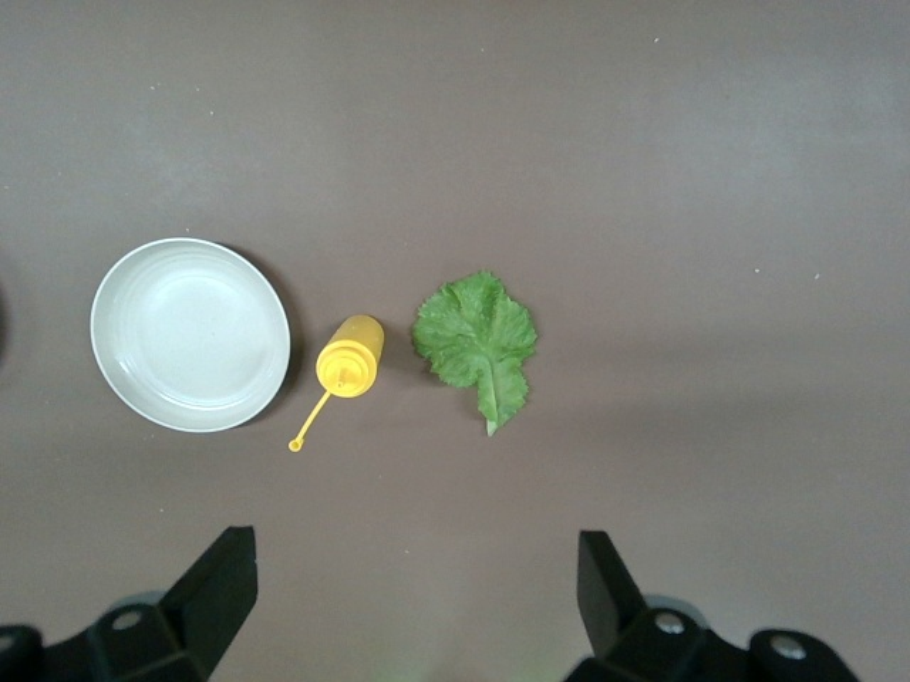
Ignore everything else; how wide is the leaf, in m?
Approx. 0.139m
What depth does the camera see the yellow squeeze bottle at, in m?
Approx. 0.430m
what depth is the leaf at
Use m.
Approx. 0.547m
